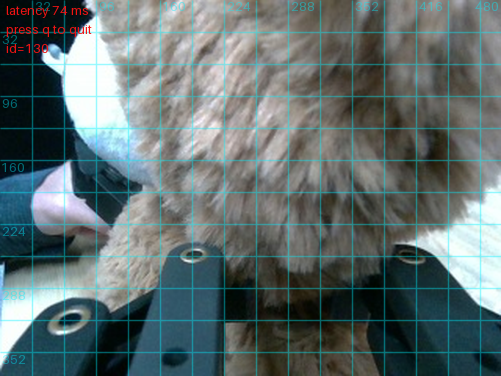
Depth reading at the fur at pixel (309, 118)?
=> 5.8cm.
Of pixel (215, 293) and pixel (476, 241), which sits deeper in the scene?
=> Pixel (476, 241) is more distant.
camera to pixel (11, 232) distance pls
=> Pixel (11, 232) sits about 28.2cm away.
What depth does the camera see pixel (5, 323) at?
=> Approximately 27.7cm.
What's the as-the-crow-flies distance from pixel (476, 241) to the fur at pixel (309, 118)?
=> Roughly 31.7cm.
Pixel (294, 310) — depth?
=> Roughly 8.6cm from the viewpoint.
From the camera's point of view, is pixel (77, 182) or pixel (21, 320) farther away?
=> The farther one is pixel (21, 320).
